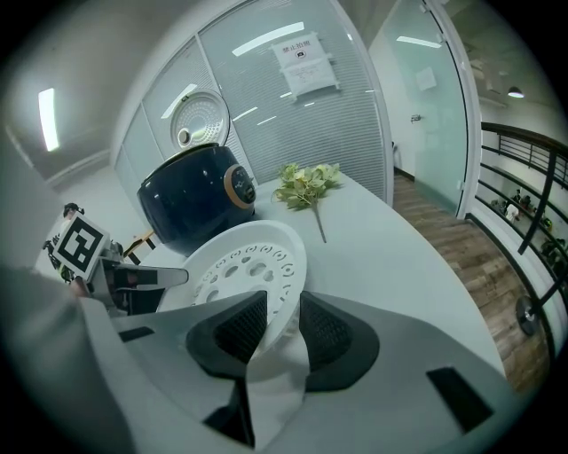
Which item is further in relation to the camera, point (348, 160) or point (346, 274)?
point (348, 160)

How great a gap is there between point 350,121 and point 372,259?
3.383ft

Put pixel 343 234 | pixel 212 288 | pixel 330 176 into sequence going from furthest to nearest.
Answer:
pixel 330 176, pixel 343 234, pixel 212 288

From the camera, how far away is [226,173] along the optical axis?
255 mm

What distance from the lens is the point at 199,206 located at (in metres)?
0.227

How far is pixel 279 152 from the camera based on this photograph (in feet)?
3.175

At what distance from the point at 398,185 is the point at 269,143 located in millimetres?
2115

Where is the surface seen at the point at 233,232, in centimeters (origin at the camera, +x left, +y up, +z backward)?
(7.7, -1.0, -20.7)

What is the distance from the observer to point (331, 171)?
36.6 cm

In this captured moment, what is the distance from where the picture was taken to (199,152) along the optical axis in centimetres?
21.2

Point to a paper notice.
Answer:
(308, 58)

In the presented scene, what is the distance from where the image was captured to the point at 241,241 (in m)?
0.209

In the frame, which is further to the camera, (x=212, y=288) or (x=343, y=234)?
(x=343, y=234)

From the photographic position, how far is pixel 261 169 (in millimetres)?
1077

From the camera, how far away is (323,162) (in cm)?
94.5

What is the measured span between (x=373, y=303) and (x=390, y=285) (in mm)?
30

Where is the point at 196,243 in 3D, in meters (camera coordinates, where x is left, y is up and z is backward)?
(0.179, -0.036, -0.252)

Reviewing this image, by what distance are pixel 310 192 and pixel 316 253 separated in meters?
0.189
